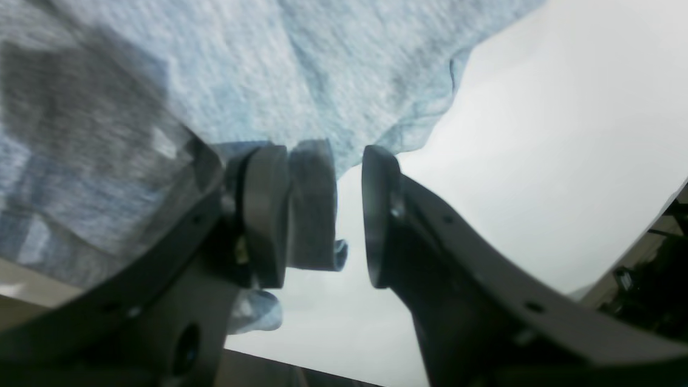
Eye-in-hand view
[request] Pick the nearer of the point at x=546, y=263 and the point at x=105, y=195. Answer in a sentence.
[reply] Of the point at x=105, y=195 and the point at x=546, y=263, the one nearer the lens is the point at x=105, y=195.
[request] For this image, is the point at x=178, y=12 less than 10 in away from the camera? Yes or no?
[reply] Yes.
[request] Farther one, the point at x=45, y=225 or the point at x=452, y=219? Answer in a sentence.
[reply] From the camera's viewpoint, the farther of the point at x=45, y=225 and the point at x=452, y=219 is the point at x=45, y=225.
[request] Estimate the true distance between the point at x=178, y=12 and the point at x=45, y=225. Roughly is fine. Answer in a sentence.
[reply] As the crow flies, the point at x=178, y=12 to the point at x=45, y=225 is 4 in.
